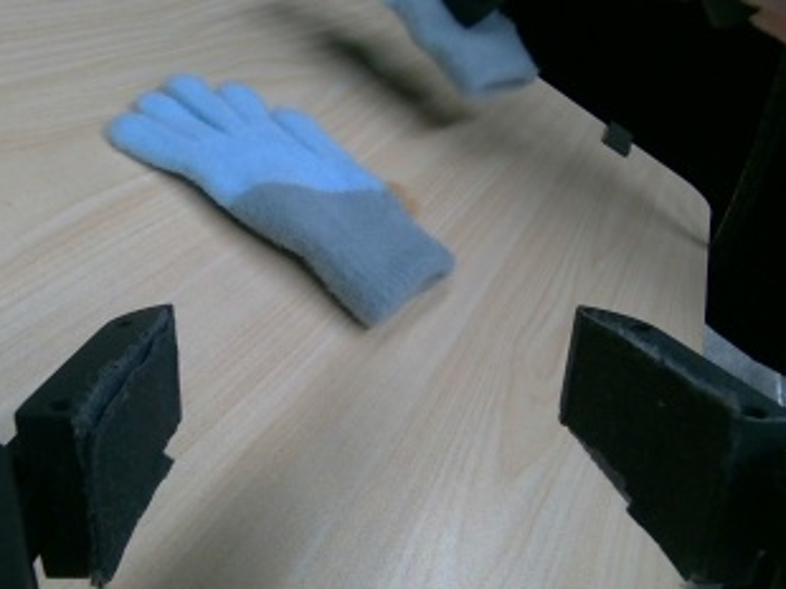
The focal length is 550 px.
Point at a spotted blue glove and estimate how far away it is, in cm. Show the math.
Location: (254, 153)
Endpoints: (156, 91), (428, 286)
Span in pixels = √((428 − 156)² + (286 − 91)²) = 335 px
Actual span ≈ 13.2 cm
Depth = focal length × actual span / span in pixels = 550 × 13.2 / 335 = 21.7 cm
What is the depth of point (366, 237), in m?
0.194
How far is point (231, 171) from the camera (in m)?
0.197
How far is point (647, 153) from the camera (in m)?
0.442
